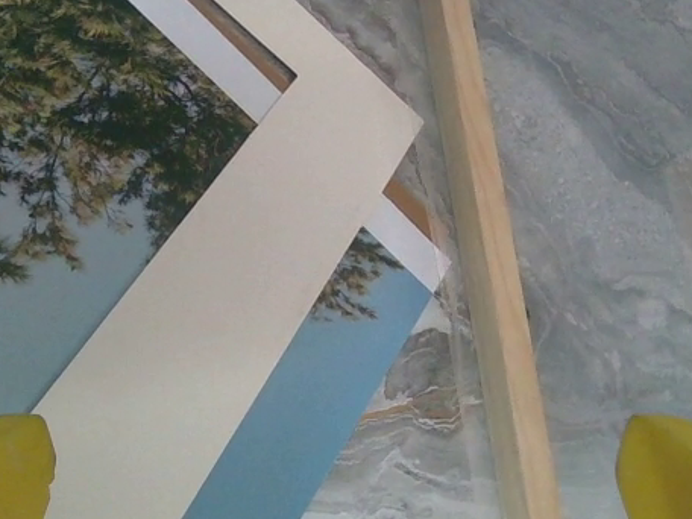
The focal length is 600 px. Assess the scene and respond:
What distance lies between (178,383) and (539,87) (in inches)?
8.29

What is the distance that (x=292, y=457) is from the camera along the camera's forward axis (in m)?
0.187

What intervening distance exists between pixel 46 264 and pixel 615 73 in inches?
11.27

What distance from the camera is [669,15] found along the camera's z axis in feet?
1.140

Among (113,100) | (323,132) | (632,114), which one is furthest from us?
(632,114)

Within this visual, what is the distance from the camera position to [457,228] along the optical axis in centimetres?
23.7

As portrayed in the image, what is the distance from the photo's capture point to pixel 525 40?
280 millimetres

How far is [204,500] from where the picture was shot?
0.565ft

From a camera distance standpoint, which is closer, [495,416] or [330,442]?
[330,442]

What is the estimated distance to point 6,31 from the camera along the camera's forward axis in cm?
16.5

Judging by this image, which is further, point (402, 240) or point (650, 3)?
point (650, 3)

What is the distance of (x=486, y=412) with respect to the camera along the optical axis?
22.9cm

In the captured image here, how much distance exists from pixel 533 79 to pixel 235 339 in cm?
18.8

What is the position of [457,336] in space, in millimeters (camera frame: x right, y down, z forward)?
(42, 29, 229)

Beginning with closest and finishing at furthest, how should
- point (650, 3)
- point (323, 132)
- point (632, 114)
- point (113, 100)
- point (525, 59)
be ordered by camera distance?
point (113, 100)
point (323, 132)
point (525, 59)
point (632, 114)
point (650, 3)

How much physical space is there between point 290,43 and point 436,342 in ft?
0.402

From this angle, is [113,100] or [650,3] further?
[650,3]

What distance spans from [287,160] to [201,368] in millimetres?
75

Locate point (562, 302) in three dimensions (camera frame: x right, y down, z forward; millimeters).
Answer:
(93, 18, 260)

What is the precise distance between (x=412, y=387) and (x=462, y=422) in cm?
2.5

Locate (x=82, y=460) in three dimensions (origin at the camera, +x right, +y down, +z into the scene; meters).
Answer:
(-0.070, 0.053, 0.158)

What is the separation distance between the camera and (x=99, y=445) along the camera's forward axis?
0.527ft

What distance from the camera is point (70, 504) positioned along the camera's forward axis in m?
0.155
